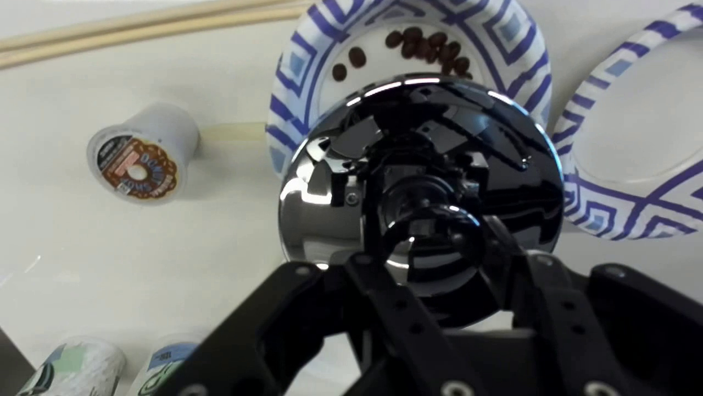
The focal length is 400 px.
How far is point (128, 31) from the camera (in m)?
0.216
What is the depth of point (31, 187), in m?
0.273
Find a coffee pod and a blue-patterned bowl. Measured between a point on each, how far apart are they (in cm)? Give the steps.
Coffee pod: pixel (143, 165), depth ≈ 20.9 cm
Blue-patterned bowl: pixel (296, 82), depth ≈ 19.1 cm
Offset in the image plane ≈ 9.0 cm
Depth offset = 20.9 - 19.1 = 1.8 cm
Straight-line distance = sqrt(offset in the image plane^2 + depth offset^2) = sqrt(9.0^2 + 1.8^2) = 9.2 cm
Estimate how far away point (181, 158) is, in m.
0.211
